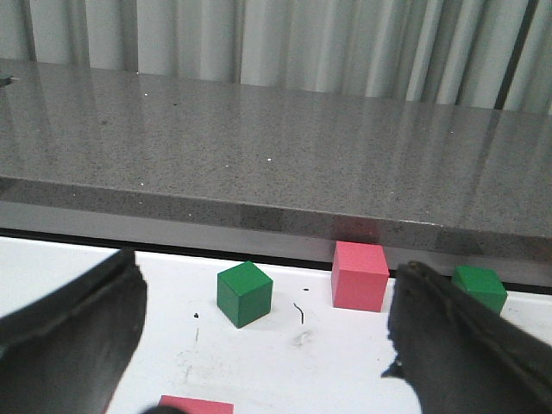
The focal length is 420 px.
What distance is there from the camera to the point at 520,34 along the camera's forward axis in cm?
103.6

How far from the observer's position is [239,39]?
3.633 feet

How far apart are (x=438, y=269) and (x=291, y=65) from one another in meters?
0.724

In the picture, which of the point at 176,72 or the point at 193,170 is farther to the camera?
the point at 176,72

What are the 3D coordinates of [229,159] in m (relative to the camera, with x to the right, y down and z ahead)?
(-0.075, -0.045, 0.677)

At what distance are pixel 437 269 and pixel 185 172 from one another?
14.99 inches

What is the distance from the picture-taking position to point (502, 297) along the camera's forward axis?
0.508m

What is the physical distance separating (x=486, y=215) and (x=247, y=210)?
326mm

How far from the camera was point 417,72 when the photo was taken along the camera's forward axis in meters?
1.080

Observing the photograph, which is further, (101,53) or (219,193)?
(101,53)

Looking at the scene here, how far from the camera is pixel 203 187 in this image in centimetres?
58.8

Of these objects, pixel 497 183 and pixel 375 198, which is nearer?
pixel 375 198

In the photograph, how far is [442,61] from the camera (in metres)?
1.089

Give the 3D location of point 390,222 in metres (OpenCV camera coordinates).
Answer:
(0.148, 0.045, 0.551)

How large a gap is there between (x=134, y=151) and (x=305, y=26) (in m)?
0.607

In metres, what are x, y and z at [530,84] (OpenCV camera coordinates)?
(0.647, -0.264, 1.086)

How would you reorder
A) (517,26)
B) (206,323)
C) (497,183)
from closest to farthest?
(206,323)
(497,183)
(517,26)

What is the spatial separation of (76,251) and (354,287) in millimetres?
383

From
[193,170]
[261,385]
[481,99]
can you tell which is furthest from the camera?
[481,99]

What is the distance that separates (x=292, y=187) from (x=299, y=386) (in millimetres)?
269

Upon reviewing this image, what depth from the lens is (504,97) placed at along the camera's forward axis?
1.105m

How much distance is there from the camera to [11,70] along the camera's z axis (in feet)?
3.456

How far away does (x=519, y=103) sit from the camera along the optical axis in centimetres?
110.3
